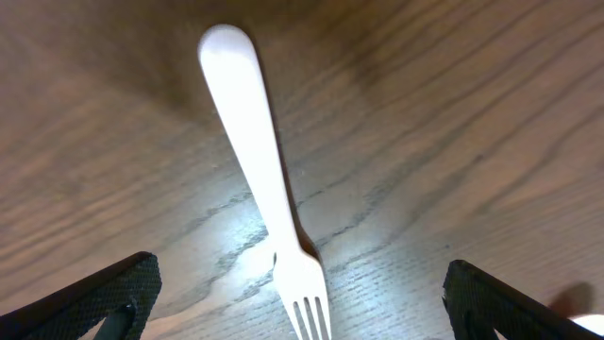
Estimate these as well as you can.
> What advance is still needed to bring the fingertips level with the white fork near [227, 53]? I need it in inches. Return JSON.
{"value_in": 2.2}
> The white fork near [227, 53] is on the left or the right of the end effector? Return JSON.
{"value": "left"}
